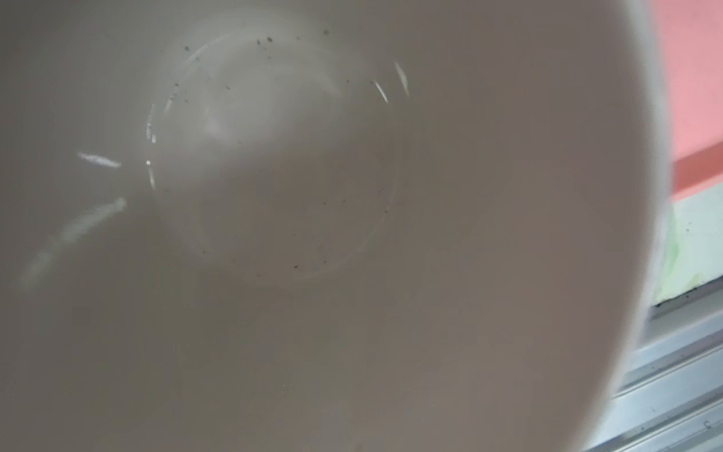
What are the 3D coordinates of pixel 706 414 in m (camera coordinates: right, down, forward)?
(0.165, 0.084, 0.175)

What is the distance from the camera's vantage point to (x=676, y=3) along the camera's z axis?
117 millimetres

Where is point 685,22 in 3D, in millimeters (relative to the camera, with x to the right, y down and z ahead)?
(108, -63, 119)

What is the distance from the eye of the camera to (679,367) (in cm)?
16.6

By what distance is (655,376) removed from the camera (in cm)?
16.7

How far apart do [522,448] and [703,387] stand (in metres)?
0.19

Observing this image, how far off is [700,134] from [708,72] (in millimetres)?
20

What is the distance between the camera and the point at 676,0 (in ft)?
0.38

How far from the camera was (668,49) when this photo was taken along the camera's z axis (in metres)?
0.12

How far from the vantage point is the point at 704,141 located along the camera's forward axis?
132 mm

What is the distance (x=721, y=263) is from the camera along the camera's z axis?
15.3 centimetres

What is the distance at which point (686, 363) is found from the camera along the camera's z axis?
167 millimetres

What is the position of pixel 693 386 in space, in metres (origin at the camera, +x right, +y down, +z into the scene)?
(0.155, 0.070, 0.170)

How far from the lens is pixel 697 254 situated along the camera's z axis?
0.15 m
